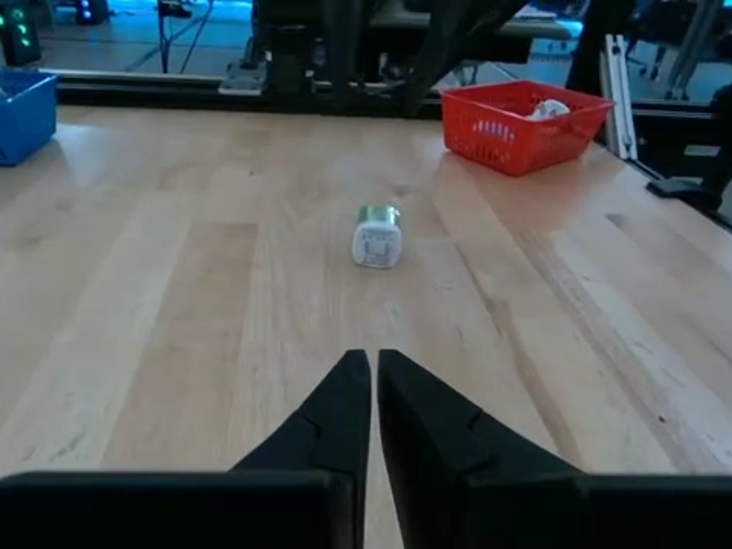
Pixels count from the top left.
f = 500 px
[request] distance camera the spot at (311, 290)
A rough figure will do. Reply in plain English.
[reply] About 29 centimeters.
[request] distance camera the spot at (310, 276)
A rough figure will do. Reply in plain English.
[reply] About 30 centimeters.
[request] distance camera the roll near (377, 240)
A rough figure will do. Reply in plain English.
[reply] About 32 centimeters.
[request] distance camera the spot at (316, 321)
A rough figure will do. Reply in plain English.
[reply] About 27 centimeters.
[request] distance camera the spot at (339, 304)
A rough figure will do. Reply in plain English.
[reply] About 28 centimeters.
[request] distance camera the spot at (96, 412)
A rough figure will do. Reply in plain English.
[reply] About 20 centimeters.
